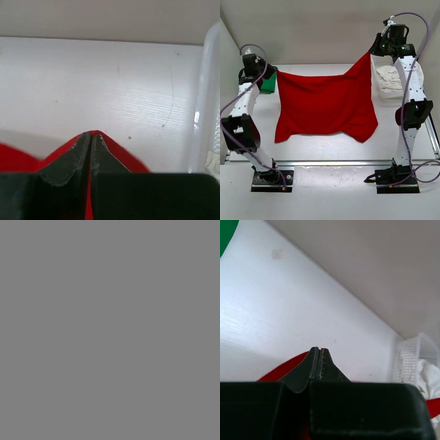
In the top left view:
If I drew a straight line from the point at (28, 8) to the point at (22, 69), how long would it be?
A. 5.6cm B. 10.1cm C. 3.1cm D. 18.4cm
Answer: D. 18.4cm
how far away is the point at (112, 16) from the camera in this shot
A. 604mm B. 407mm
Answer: B. 407mm
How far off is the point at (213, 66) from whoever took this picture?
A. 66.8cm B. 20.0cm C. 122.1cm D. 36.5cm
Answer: D. 36.5cm
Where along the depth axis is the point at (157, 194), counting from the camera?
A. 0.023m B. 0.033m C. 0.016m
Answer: B. 0.033m
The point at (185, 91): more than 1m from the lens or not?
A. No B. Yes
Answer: A. No
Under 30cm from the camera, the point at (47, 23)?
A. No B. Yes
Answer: A. No
